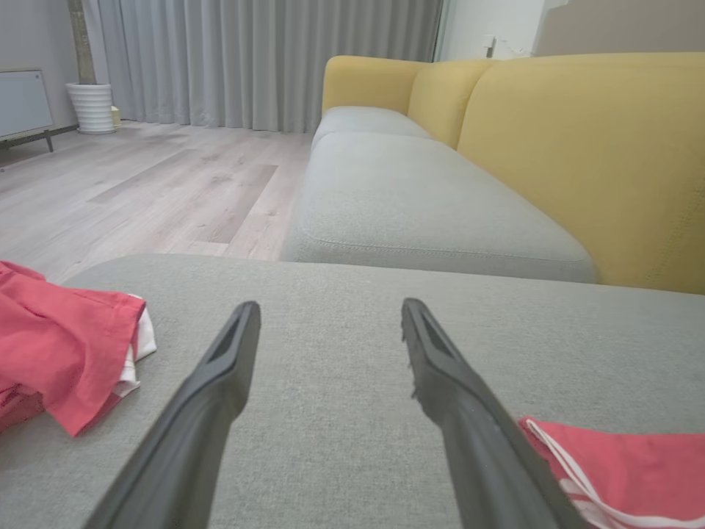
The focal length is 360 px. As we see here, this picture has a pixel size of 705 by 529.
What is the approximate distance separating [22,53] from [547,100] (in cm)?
326.1

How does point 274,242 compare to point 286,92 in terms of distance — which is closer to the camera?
point 274,242

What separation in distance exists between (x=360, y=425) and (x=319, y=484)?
4.7cm

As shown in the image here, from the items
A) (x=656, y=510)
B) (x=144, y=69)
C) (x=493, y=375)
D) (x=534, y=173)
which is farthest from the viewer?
(x=144, y=69)

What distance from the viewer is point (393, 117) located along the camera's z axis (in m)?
2.212

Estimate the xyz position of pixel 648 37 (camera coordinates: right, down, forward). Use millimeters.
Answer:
(845, -650, 1053)

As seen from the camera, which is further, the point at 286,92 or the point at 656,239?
the point at 286,92

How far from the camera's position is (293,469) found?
20.2cm

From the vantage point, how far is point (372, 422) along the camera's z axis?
236 mm

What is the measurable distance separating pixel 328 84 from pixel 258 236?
180.8cm

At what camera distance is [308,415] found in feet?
0.774

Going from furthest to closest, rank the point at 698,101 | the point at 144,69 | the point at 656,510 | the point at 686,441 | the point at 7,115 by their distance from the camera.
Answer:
the point at 144,69 → the point at 7,115 → the point at 698,101 → the point at 686,441 → the point at 656,510

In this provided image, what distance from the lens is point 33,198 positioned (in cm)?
150.6

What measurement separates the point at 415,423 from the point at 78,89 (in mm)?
3579

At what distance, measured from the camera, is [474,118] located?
1.420 meters

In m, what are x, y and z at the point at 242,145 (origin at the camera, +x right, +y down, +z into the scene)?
(-0.897, -0.975, 2.907)

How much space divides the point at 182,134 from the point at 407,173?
285.9 centimetres

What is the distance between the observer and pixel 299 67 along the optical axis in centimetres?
339.9

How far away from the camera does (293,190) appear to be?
1946 mm

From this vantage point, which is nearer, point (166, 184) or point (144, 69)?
point (166, 184)

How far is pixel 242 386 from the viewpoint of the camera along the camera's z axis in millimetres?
80

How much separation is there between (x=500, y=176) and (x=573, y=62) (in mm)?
332

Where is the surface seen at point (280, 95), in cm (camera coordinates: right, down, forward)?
(-69.9, -164.2, 350.4)
